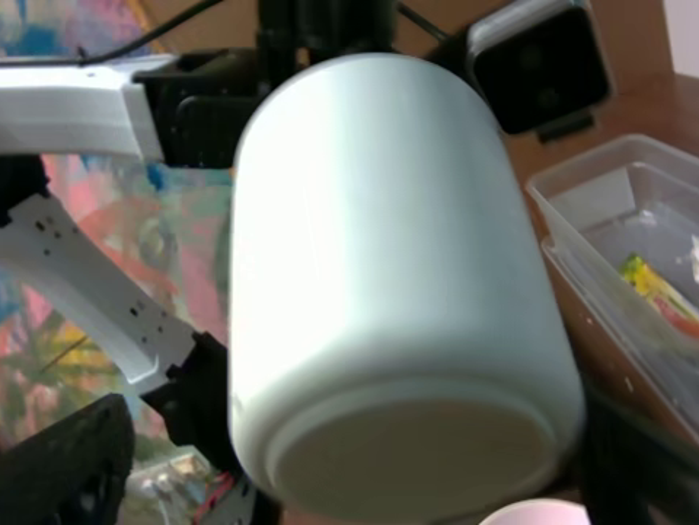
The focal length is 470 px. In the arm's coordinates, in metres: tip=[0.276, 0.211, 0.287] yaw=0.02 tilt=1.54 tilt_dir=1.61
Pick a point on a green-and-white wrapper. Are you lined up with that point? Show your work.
Green-and-white wrapper: at (674, 298)
Going straight down, the gripper lands at: (339, 434)
Error right in the picture ≈ 0.194 m
Error up in the picture ≈ 0.294 m
Picture right, in the arm's axes = (cos(yaw), sin(yaw)) = (cos(0.02), sin(0.02)) = (1.000, 0.020)
Picture up, in the arm's axes = (-sin(yaw), cos(yaw)) = (-0.020, 1.000)
Move = error right · picture right + error up · picture up = 0.194 · (1.000, 0.020) + 0.294 · (-0.020, 1.000) = (0.188, 0.298) m
New position = tip + move = (0.276, 0.211) + (0.188, 0.298) = (0.464, 0.509) m
Distance to move = √(0.188² + 0.298²) = 0.352 m
Lined up (within 0.02 m)? 0.352 ≥ 0.02, so no
